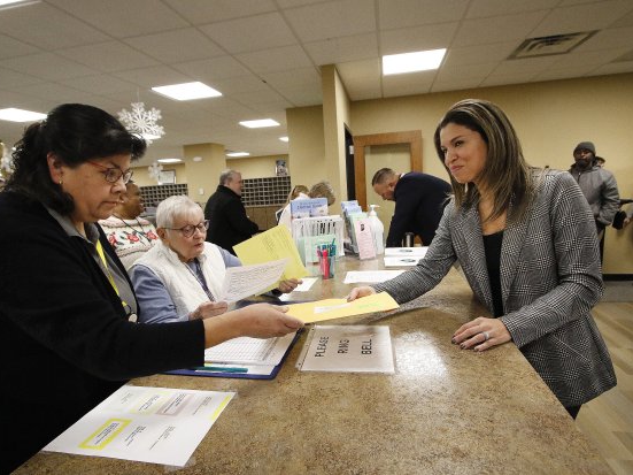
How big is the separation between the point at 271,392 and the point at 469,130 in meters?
0.99

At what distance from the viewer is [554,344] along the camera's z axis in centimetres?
106

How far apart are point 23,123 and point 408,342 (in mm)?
6807

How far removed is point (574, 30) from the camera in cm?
351

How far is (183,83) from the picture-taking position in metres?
4.32

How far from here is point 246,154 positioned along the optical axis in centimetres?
1190

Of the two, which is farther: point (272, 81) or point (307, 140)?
point (307, 140)

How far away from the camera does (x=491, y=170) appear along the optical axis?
1160mm

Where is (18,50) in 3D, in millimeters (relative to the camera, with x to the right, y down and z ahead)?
(-2530, -1591, 3061)

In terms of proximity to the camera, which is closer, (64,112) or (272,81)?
(64,112)

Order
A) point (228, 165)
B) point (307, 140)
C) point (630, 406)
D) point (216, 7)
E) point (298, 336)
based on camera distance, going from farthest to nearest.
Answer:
1. point (228, 165)
2. point (307, 140)
3. point (216, 7)
4. point (630, 406)
5. point (298, 336)

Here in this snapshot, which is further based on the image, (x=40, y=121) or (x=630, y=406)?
(x=630, y=406)

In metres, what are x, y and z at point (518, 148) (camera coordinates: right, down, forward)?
(0.63, -0.28, 1.15)

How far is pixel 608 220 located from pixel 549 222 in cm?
457

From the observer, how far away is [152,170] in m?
4.64

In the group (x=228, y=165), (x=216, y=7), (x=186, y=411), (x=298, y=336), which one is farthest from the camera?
(x=228, y=165)

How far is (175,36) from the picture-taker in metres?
3.04

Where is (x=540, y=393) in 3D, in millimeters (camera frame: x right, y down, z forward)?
(420, 293, 690)

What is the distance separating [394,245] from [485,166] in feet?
5.51

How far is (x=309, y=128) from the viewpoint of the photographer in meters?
6.18

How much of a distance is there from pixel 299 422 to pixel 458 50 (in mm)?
4214

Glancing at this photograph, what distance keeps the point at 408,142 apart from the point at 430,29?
2364 mm

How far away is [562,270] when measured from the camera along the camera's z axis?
3.40 feet
